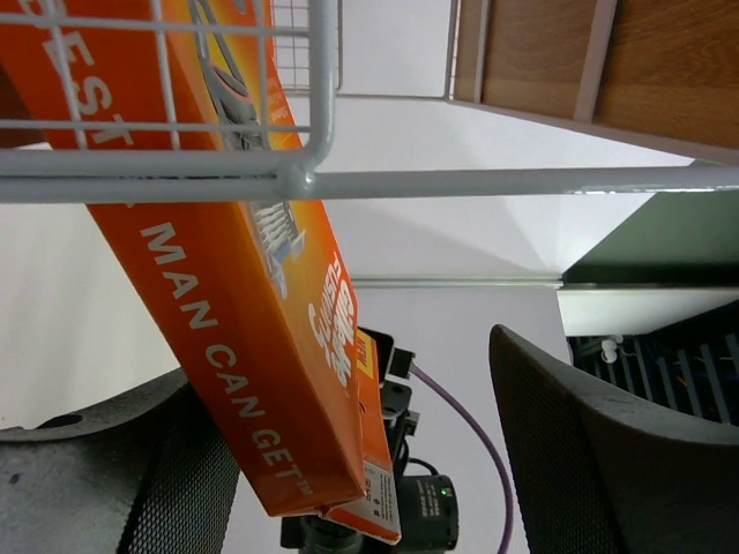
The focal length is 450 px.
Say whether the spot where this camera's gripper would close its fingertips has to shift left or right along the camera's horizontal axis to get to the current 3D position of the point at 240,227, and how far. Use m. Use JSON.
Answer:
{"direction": "left", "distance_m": 0.021}

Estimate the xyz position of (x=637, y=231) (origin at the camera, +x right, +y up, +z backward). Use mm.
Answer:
(814, 149, -1395)

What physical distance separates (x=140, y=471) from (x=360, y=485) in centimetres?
4.9

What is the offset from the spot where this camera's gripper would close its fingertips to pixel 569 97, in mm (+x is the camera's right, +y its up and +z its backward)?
(75, 88, -21)

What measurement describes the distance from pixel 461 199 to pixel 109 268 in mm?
598

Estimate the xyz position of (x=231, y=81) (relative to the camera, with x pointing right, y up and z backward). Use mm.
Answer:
(-27, 36, -83)

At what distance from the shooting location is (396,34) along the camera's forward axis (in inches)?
20.09

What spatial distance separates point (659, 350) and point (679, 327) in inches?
8.53

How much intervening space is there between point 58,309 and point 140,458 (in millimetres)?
550

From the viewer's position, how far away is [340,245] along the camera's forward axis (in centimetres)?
101.3

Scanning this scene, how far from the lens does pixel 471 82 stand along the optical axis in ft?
0.963

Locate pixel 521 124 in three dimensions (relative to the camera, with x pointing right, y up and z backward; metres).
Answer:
(0.216, 0.231, -0.669)

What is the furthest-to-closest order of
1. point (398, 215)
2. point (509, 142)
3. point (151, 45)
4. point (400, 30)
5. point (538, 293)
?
point (538, 293)
point (398, 215)
point (509, 142)
point (400, 30)
point (151, 45)

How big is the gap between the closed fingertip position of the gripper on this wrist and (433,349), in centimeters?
100.2

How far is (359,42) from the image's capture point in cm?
51.7

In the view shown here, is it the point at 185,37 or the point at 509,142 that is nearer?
the point at 185,37

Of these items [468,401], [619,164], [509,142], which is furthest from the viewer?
[468,401]

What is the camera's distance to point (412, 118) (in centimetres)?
65.1

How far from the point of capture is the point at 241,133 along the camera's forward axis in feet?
0.242

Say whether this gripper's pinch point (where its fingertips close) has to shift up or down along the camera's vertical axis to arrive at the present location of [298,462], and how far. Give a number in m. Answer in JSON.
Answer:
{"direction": "down", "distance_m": 0.021}

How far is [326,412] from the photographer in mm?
93

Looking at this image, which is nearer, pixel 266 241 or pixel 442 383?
pixel 266 241

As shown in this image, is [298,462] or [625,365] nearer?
[298,462]

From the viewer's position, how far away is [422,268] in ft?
3.686

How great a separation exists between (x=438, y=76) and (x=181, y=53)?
22.07 inches

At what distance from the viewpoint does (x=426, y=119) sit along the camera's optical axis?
656 mm

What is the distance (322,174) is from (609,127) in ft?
0.393
